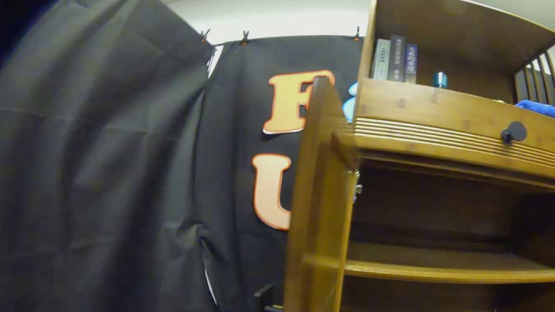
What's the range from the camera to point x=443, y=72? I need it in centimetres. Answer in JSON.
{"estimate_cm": 74.5}
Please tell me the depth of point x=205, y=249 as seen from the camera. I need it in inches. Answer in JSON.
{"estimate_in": 40.8}
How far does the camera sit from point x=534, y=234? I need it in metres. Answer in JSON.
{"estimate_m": 0.421}
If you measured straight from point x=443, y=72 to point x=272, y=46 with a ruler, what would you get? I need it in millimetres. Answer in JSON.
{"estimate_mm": 782}
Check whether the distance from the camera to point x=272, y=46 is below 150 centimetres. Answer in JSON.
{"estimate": true}
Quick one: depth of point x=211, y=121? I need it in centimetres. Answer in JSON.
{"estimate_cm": 115.1}
